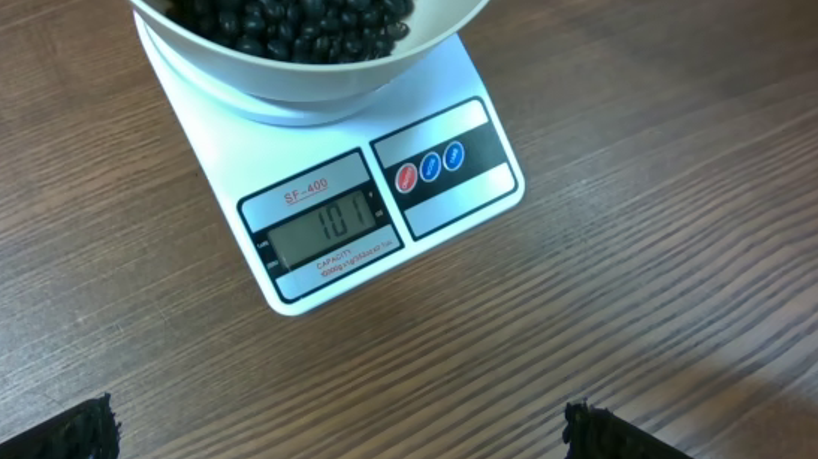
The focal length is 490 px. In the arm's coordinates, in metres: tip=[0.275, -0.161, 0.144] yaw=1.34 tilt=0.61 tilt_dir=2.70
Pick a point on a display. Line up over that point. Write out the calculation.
Display: pixel (340, 220)
Spot straight below the gripper: (306, 365)
Gap right in the picture ~ 0.014 m
Gap up in the picture ~ 0.072 m
Picture right, in the arm's axes = (cos(yaw), sin(yaw)) = (cos(1.34), sin(1.34)) = (0.229, 0.973)
Picture up, in the arm's axes = (-sin(yaw), cos(yaw)) = (-0.973, 0.229)
Move = gap right * picture right + gap up * picture up = 0.014 * (0.229, 0.973) + 0.072 * (-0.973, 0.229) = (-0.067, 0.030) m
Target = tip + move = (0.275, -0.161) + (-0.067, 0.030) = (0.208, -0.131) m
Distance to move = sqrt((-0.067)**2 + 0.030**2) = 0.073 m
Lined up already (within 0.02 m)? 0.073 >= 0.02, so no
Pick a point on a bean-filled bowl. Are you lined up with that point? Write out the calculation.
Bean-filled bowl: pixel (299, 45)
Spot straight below the gripper: (306, 365)
Gap right in the picture ~ -0.009 m
Gap up in the picture ~ 0.139 m
Picture right, in the arm's axes = (cos(yaw), sin(yaw)) = (cos(1.34), sin(1.34)) = (0.229, 0.973)
Picture up, in the arm's axes = (-sin(yaw), cos(yaw)) = (-0.973, 0.229)
Move = gap right * picture right + gap up * picture up = -0.009 * (0.229, 0.973) + 0.139 * (-0.973, 0.229) = (-0.137, 0.023) m
Target = tip + move = (0.275, -0.161) + (-0.137, 0.023) = (0.138, -0.138) m
Distance to move = sqrt((-0.137)**2 + 0.023**2) = 0.139 m
Lined up (within 0.02 m)? 0.139 >= 0.02, so no
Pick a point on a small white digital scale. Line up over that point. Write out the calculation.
Small white digital scale: pixel (349, 192)
Spot straight below the gripper: (306, 365)
Gap right in the picture ~ 0.019 m
Gap up in the picture ~ 0.087 m
Picture right, in the arm's axes = (cos(yaw), sin(yaw)) = (cos(1.34), sin(1.34)) = (0.229, 0.973)
Picture up, in the arm's axes = (-sin(yaw), cos(yaw)) = (-0.973, 0.229)
Move = gap right * picture right + gap up * picture up = 0.019 * (0.229, 0.973) + 0.087 * (-0.973, 0.229) = (-0.080, 0.038) m
Target = tip + move = (0.275, -0.161) + (-0.080, 0.038) = (0.195, -0.123) m
Distance to move = sqrt((-0.080)**2 + 0.038**2) = 0.089 m
Lined up already (within 0.02 m)? 0.089 >= 0.02, so no
